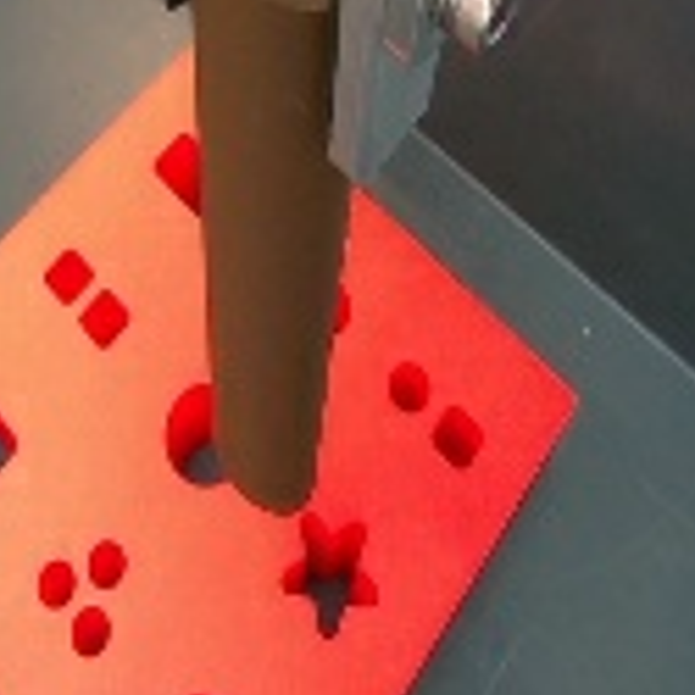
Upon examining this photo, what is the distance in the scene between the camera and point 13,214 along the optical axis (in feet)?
1.464

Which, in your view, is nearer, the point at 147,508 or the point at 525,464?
the point at 147,508

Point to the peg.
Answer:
[269,202]

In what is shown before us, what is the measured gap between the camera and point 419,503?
0.362 metres

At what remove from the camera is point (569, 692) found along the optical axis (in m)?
0.393

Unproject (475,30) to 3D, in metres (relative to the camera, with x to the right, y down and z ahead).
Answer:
(0.016, -0.030, 0.110)

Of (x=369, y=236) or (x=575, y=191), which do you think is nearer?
(x=369, y=236)

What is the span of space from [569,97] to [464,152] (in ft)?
0.219

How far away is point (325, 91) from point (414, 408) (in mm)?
271

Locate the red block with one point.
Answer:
(41, 519)

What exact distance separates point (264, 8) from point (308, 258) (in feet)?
0.168

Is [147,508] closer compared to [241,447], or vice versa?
[241,447]

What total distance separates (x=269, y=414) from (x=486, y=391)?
0.617ft

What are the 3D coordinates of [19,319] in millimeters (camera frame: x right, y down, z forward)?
(-145, -9, 372)

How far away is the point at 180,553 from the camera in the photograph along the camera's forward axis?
0.345 m

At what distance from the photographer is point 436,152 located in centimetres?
48.6

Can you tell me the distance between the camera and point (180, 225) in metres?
0.397

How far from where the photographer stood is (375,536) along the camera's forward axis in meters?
0.355

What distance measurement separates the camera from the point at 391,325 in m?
0.390
